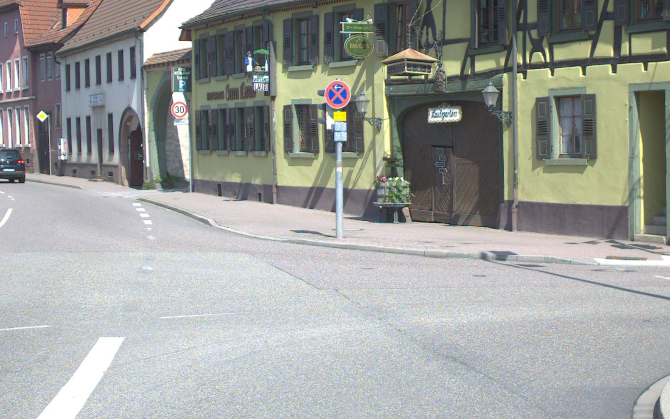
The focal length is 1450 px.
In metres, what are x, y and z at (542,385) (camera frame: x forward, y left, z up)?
(11.42, -1.62, -1.37)

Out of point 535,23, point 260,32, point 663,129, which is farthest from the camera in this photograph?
point 260,32

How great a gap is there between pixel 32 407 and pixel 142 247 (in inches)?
776

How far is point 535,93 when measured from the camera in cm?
3376

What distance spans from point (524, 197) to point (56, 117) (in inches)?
1778

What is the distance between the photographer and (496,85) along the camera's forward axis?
34.9m

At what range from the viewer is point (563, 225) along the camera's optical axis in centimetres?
3300

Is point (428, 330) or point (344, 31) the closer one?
point (428, 330)

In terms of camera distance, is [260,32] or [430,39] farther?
[260,32]

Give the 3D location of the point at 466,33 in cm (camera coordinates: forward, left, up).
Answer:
(3561, -322, 427)

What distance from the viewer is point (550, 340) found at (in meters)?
14.5

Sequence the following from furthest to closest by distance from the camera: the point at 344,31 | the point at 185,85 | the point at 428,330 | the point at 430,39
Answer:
the point at 185,85 > the point at 344,31 > the point at 430,39 > the point at 428,330

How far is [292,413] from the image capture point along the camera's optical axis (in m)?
10.1

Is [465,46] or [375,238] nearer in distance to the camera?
[375,238]

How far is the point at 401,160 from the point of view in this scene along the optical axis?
38.5 metres

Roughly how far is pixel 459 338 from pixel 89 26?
59.9 m

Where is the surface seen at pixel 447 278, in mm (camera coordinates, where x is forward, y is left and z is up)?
(22661, -1760, -1071)

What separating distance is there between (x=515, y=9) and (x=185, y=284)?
15624 millimetres

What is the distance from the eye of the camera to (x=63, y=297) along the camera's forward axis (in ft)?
61.7

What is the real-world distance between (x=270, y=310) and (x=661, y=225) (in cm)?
1560

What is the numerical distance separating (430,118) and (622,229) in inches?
321

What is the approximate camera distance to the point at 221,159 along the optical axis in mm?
50245

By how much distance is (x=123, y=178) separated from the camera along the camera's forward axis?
62907 mm
